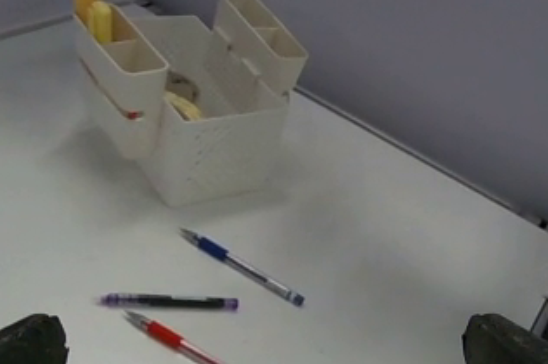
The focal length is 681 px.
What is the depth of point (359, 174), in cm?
80.1
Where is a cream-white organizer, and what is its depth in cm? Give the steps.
Location: (226, 132)
Edges: (87, 92), (289, 102)
Size in pixels = √((289 − 87)² + (102 − 92)²) = 202 px
Physical size ≈ 19.6 cm
Distance from the camera = focal length × physical size / size in pixels = 681 × 19.6 / 202 = 66.1 cm
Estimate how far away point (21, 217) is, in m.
0.60
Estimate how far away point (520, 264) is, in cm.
75.2
